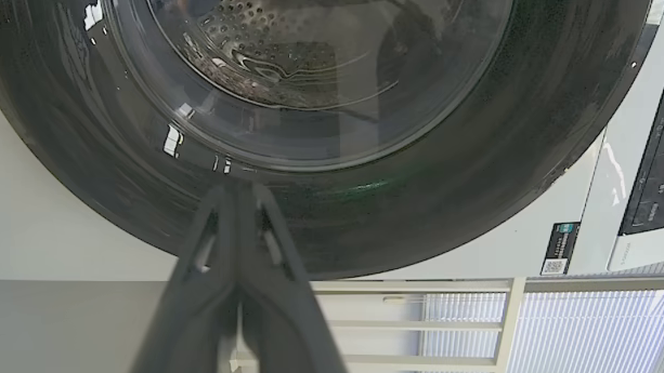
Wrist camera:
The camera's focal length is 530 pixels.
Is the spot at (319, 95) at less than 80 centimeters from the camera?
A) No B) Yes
B
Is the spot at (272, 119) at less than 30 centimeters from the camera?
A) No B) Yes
A
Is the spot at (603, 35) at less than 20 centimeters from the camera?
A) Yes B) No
B
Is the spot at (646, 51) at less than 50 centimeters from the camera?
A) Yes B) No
A
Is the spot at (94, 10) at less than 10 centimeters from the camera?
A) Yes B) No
B
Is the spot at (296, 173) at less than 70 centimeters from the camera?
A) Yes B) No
A
